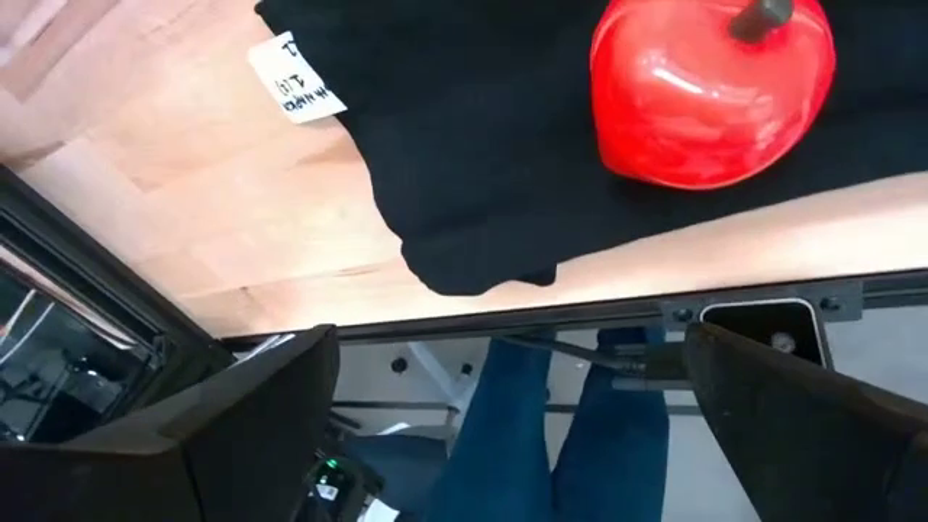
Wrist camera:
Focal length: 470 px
In photo terms, if a rope tied to the glossy red toy fruit at 709,89 is pulled rightwards, does the glossy red toy fruit at 709,89 move away from the centre or toward the centre?
away from the centre
To approach the glossy red toy fruit at 709,89 from its side facing toward the gripper, should you come in from the right or left, in the camera's view?
left
